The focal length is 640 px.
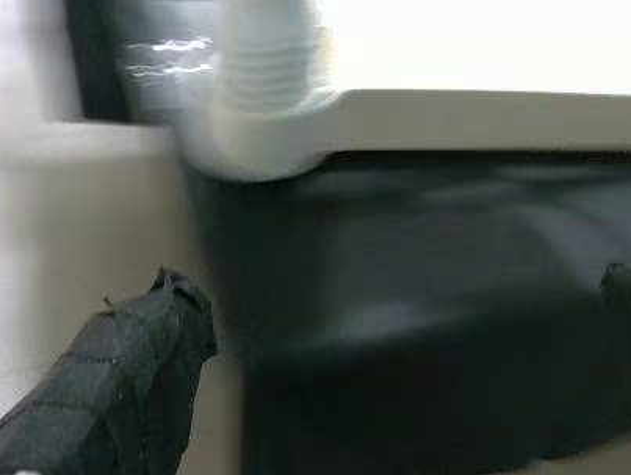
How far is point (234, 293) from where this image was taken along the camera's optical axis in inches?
7.90

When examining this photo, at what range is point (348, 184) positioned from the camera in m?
0.232

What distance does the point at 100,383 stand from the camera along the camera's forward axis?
0.072 m

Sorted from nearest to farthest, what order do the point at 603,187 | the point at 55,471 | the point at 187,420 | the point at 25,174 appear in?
the point at 55,471, the point at 187,420, the point at 603,187, the point at 25,174

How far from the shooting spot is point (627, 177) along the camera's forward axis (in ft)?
0.861

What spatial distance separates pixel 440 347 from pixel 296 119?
95 millimetres

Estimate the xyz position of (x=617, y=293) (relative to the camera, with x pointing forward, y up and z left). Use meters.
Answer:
(0.098, -0.009, -0.048)

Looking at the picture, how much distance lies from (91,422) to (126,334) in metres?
0.015

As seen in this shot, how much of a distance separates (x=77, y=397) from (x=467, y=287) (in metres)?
0.160

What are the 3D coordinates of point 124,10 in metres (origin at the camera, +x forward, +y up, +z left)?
(0.264, 0.092, 0.077)

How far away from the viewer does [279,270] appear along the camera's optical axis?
20.6 centimetres

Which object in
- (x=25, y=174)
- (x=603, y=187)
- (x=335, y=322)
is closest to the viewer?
(x=335, y=322)

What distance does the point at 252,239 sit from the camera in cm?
21.2

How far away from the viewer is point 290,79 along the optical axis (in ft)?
0.731

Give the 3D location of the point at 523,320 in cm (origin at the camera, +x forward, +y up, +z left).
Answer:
(21.1, -2.8, -7.0)

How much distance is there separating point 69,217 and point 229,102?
0.769 m

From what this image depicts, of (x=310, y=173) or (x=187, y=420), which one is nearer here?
(x=187, y=420)

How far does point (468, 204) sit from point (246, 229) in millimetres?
83

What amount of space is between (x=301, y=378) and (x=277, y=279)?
3.2cm

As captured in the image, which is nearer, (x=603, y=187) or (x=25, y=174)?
(x=603, y=187)

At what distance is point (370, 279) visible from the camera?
20.8 cm

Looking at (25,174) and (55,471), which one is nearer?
(55,471)

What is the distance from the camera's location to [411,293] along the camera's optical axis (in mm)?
206
